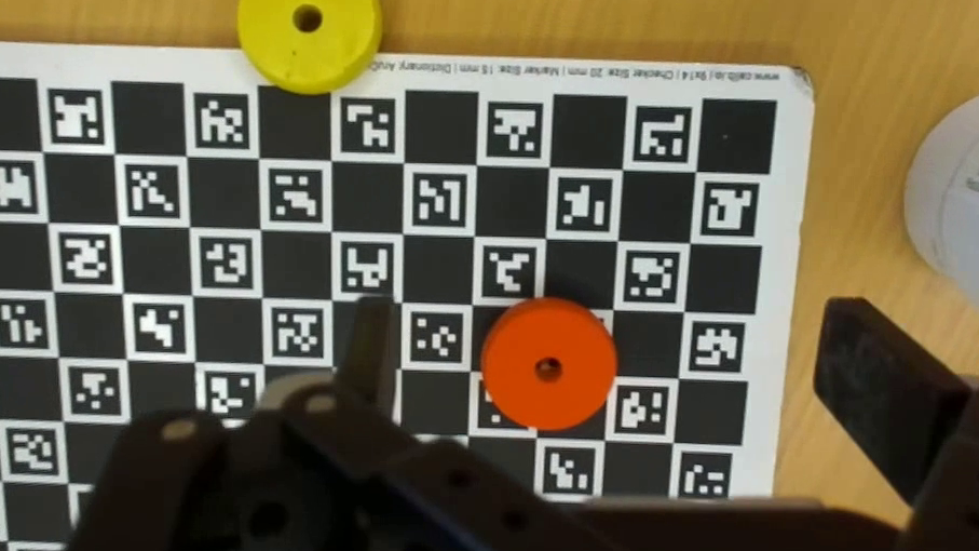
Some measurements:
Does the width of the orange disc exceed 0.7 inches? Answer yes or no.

Yes.

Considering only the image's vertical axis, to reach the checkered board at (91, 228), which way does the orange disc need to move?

Up.

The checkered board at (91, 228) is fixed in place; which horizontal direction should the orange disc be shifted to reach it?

Left.

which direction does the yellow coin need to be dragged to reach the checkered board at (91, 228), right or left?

Left.

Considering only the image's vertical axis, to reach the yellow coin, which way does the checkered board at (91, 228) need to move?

Up.

